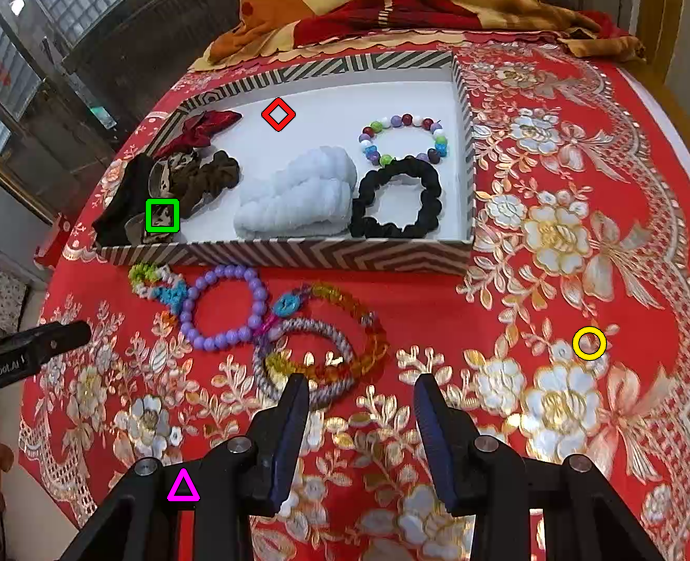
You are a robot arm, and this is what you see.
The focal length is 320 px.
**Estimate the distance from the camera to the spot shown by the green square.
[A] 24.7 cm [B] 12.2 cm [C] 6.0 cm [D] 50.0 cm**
A

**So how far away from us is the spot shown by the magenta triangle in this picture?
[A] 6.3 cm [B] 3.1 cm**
A

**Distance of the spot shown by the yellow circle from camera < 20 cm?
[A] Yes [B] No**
A

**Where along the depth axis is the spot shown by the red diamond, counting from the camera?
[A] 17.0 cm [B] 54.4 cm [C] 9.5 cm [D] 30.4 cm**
D

